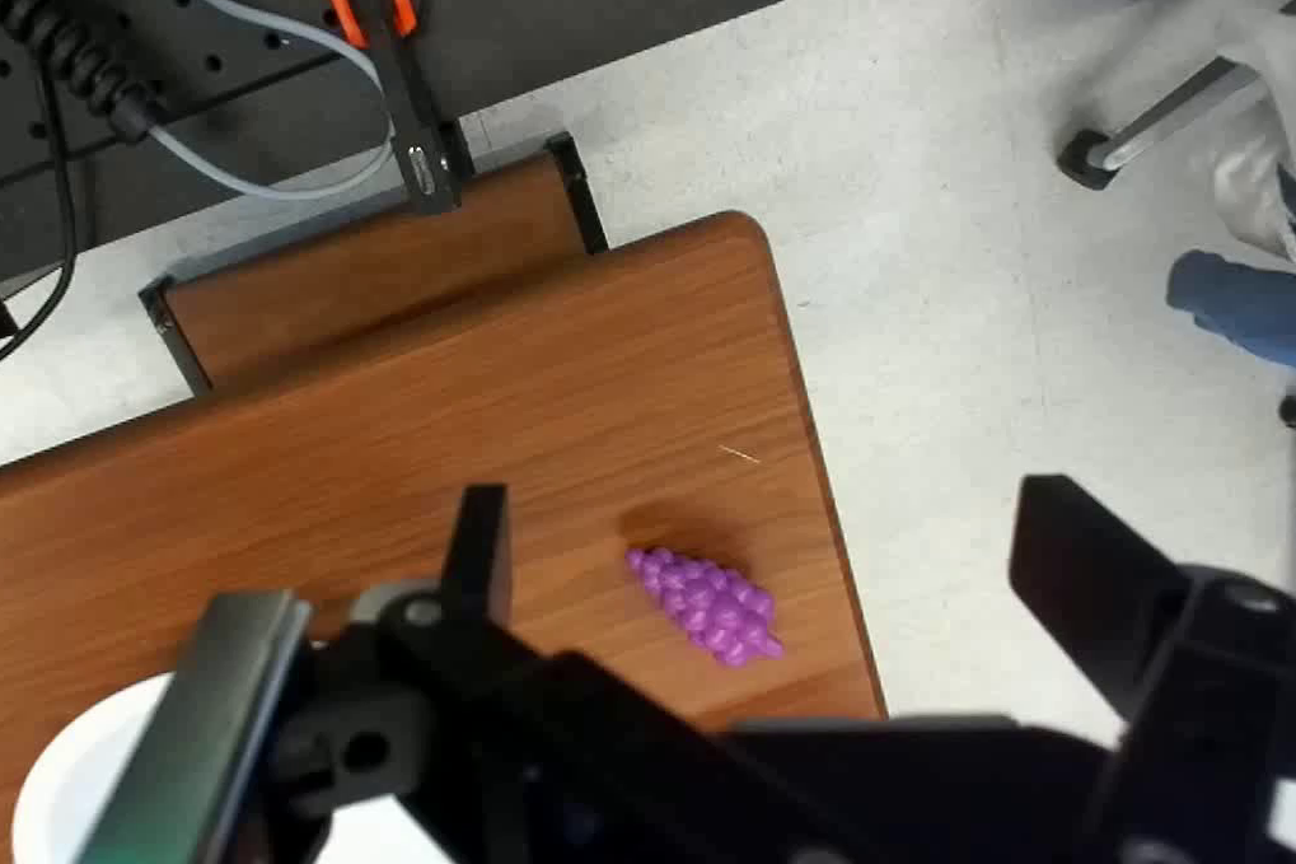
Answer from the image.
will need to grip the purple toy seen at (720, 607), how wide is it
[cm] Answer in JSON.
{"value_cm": 3.4}

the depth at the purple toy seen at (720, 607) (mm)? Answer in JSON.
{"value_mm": 424}

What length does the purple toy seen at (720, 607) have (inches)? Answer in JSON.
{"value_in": 3.4}

